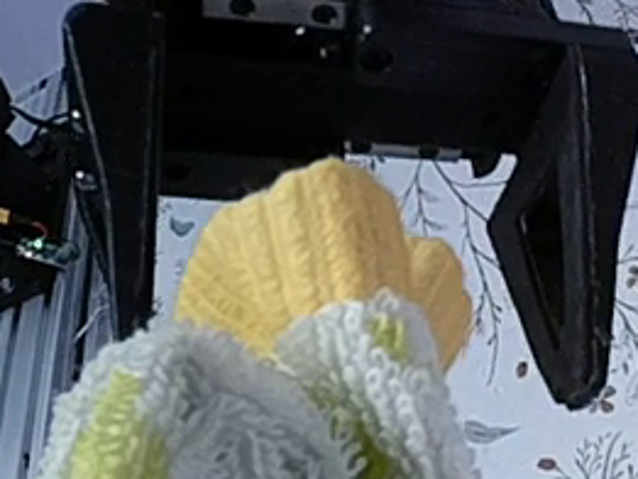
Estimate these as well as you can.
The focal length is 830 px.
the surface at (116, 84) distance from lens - 6.5 inches
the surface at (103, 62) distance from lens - 6.5 inches
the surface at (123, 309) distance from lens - 6.0 inches
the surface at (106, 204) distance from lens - 6.2 inches
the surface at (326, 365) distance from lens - 3.4 inches
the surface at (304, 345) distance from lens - 3.5 inches
